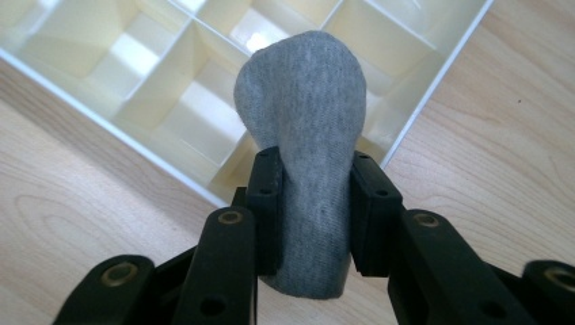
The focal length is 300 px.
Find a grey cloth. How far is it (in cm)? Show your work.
Pixel: (300, 83)
Edges: (300, 35), (300, 295)
Apparent size = 295 - 35 = 260 px
Physical size ≈ 7.2 cm
Distance = focal length * physical size / apparent size = 300 * 7.2 / 260 = 8.3 cm
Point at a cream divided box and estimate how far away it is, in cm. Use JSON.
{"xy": [140, 60], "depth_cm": 19.4}
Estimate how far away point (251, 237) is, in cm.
6.3
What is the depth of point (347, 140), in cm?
8.3
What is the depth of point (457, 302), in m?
0.05
